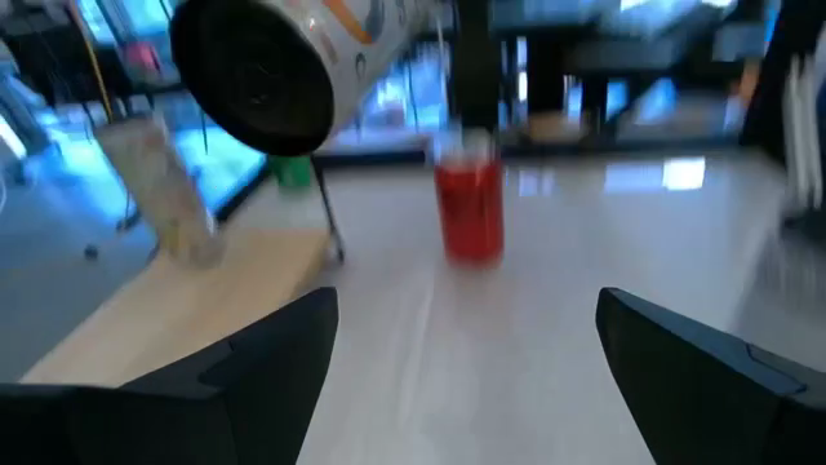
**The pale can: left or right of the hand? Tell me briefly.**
The answer is left.

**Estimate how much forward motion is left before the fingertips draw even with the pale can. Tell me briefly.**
27.2 centimeters ahead.

